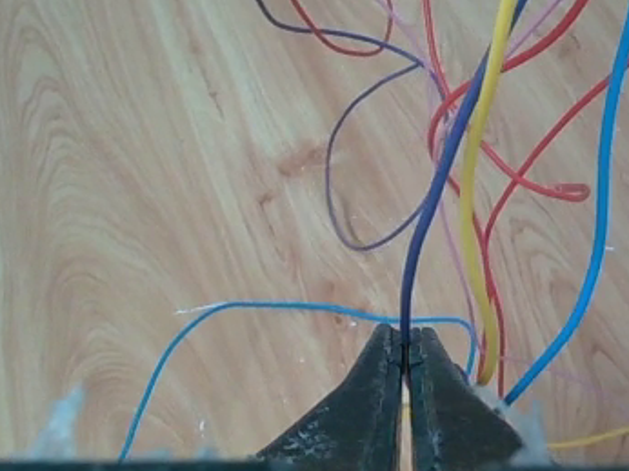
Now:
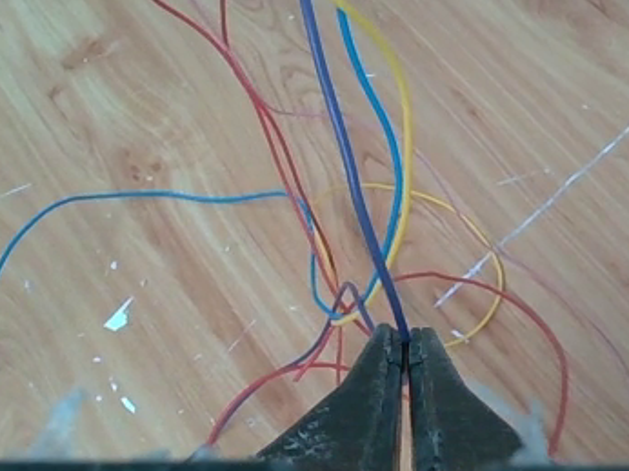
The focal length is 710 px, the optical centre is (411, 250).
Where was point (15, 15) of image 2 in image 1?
[239, 103]
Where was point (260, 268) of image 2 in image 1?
hidden
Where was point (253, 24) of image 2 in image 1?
[486, 161]
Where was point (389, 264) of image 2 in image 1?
out of view
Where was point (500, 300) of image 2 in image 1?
out of view
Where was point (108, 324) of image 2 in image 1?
out of view
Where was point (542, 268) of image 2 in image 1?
out of view
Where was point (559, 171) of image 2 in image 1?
out of view
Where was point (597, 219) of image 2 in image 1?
out of view
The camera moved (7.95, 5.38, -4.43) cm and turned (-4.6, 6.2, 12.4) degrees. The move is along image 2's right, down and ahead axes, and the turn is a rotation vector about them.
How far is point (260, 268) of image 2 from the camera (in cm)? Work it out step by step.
Match in image 1: hidden, so can't triangulate
Depth by eye ≈ 34.6 cm
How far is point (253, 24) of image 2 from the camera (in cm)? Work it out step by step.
Match in image 1: (486, 161)
Lens distortion: small
Without the rotation = (486, 161) rotated by (4.6, -6.2, -12.4) degrees = (383, 97)
Parallax in x = 383 − 253 = 130 px
Pixels from centre = 383 − 411 = -28 px
Depth = (focal length × move right − pixels from centre × move ahead) / parallax = (710 × 7.95 − (-28) × (-4.43)) / 130 = (5644.5 − 124.04) / 130 = 5520.46 / 130 = 42.5 cm
